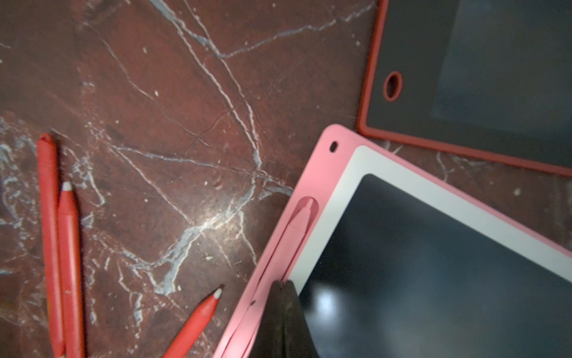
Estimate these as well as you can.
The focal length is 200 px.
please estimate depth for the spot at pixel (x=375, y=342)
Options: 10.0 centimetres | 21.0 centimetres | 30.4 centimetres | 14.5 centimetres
10.0 centimetres
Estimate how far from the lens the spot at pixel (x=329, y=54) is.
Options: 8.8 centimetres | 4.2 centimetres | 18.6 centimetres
8.8 centimetres
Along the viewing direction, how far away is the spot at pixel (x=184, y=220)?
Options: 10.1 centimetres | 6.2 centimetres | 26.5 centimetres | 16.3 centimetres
10.1 centimetres
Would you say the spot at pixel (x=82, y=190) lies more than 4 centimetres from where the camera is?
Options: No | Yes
Yes
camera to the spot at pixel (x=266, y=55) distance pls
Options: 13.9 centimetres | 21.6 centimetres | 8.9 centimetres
8.9 centimetres
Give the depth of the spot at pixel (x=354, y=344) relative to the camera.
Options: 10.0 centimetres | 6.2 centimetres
10.0 centimetres
